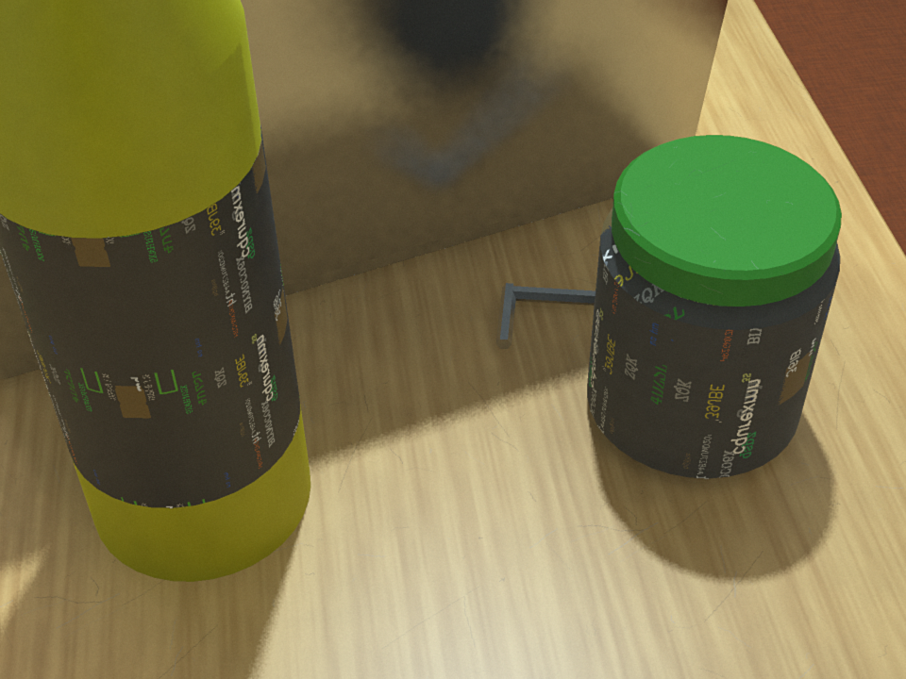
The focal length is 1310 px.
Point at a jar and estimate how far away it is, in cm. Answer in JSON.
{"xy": [711, 304], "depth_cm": 39.9}
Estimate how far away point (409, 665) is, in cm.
40.9
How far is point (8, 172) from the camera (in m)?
0.316
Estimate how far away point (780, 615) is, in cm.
42.1
